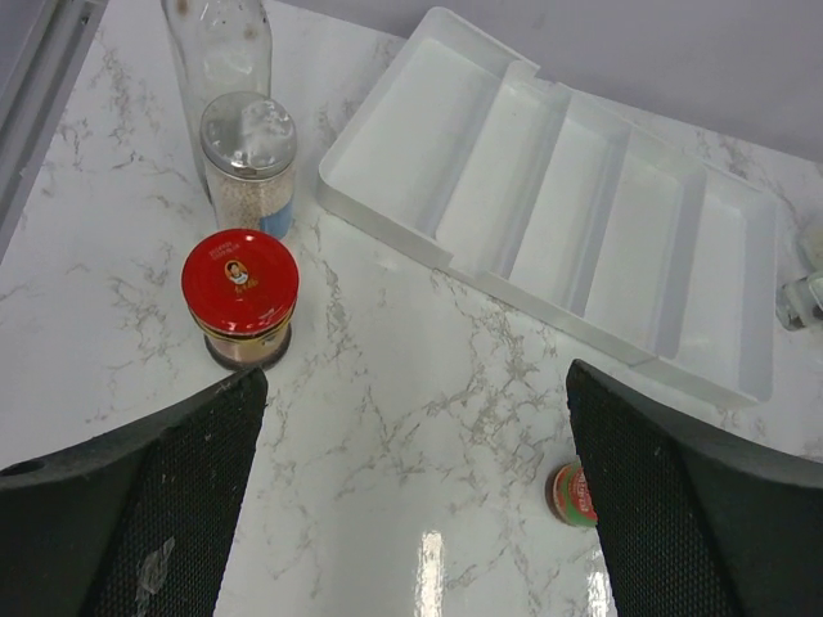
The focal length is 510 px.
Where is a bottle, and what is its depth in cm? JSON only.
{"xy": [221, 37], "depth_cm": 28.1}
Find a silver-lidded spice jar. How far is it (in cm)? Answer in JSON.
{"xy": [247, 129], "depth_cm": 30.5}
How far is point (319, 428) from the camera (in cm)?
40.9
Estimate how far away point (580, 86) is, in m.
0.64
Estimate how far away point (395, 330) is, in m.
0.45
